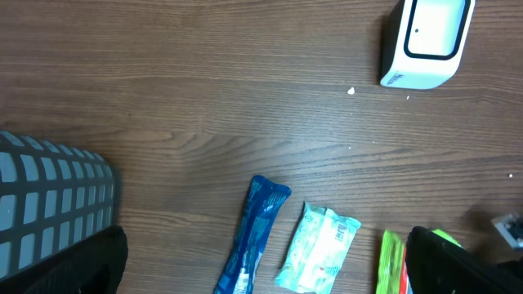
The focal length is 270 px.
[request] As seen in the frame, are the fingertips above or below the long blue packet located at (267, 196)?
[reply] In the frame, the fingertips are below the long blue packet located at (267, 196).
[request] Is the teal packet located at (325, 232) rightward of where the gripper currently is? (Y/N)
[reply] Y.
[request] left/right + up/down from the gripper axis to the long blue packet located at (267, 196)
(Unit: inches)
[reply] The gripper should go 0.3 inches to the right and 6.1 inches down.
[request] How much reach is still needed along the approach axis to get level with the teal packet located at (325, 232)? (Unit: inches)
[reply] The teal packet located at (325, 232): 8.3 inches.
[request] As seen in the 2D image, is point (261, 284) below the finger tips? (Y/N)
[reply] Y.
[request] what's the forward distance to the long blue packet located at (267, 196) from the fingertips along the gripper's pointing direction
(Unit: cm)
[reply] Still 23.7 centimetres.
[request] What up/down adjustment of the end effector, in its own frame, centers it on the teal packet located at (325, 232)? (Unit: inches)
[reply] For the arm to point straight at the teal packet located at (325, 232), its up/down shift in the gripper's own frame is 7.8 inches down.
